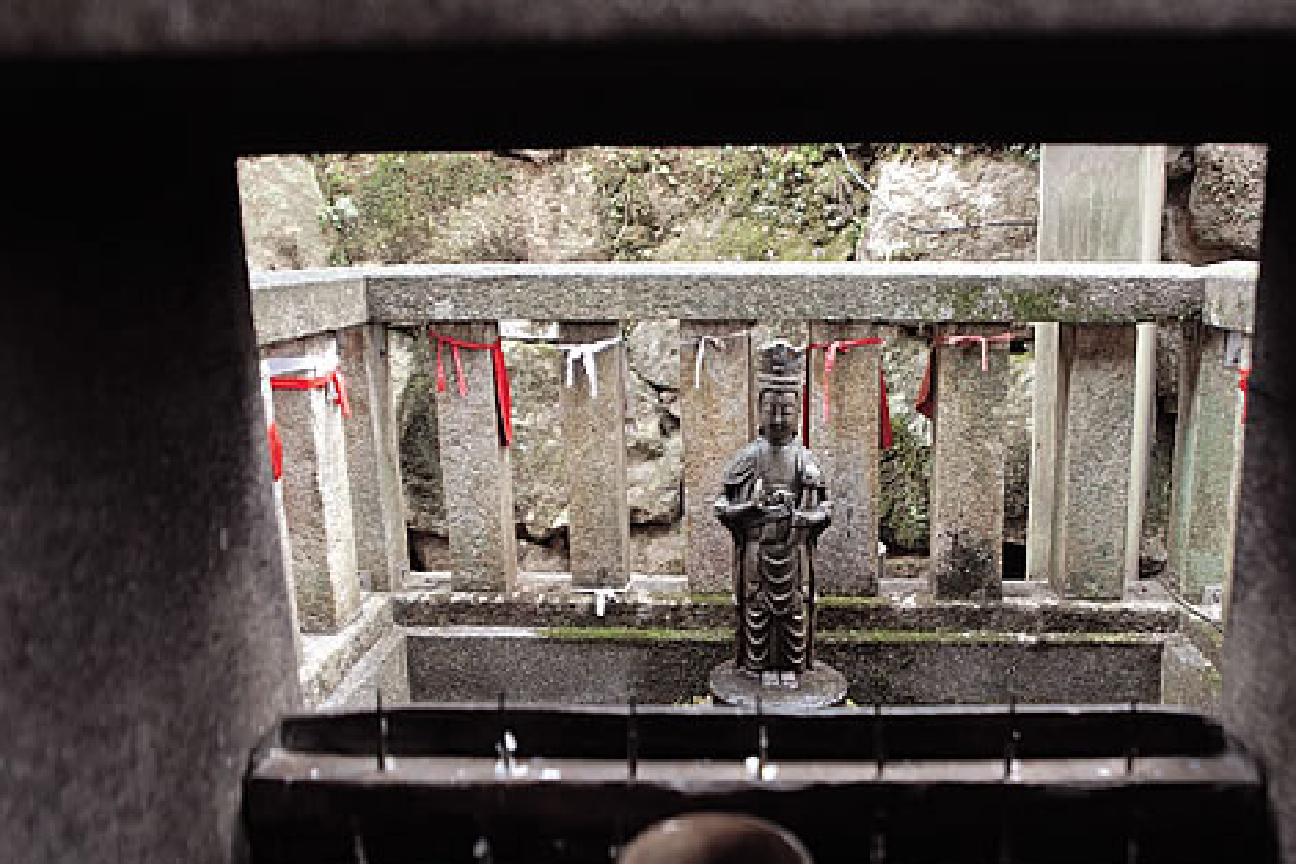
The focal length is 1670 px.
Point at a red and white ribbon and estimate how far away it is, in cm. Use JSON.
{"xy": [301, 381], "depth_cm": 234.1}
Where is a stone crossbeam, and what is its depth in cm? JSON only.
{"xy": [793, 295], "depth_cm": 246.9}
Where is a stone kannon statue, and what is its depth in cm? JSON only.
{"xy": [777, 551], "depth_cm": 242.4}
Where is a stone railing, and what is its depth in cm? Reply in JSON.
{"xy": [725, 422], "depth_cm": 254.1}
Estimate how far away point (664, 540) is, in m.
3.641
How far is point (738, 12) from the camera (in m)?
1.068
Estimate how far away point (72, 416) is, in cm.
123.2
